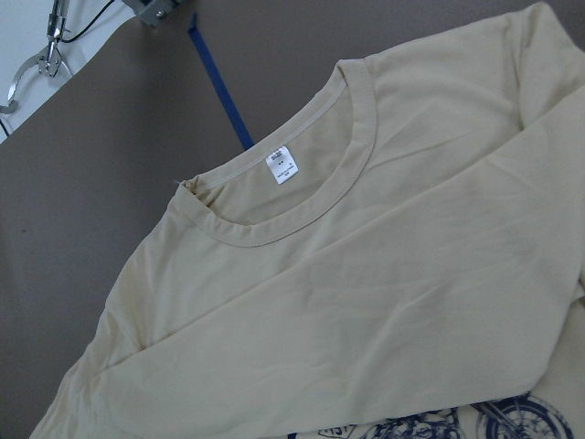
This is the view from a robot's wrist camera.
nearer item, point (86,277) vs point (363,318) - point (363,318)
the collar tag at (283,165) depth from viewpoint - 34.3 centimetres
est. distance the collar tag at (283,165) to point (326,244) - 7.4 centimetres
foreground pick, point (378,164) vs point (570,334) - point (570,334)
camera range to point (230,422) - 33.4 centimetres
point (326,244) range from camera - 32.2 centimetres
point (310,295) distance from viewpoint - 32.2 centimetres
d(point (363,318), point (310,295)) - 4.4 centimetres
